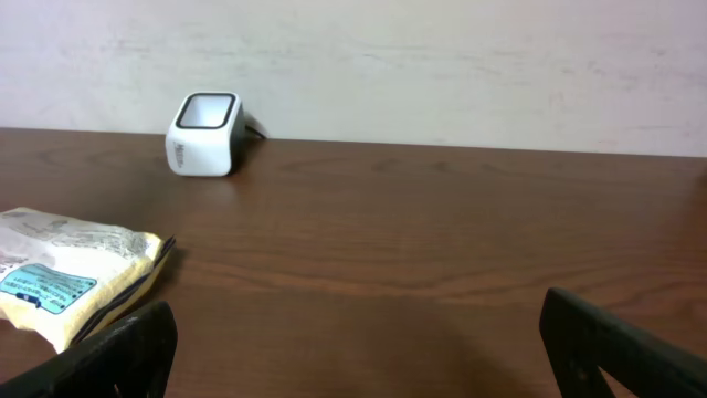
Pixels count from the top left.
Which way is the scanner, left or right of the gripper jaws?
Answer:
Left.
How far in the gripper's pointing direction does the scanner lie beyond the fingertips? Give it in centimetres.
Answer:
About 38.8 cm.
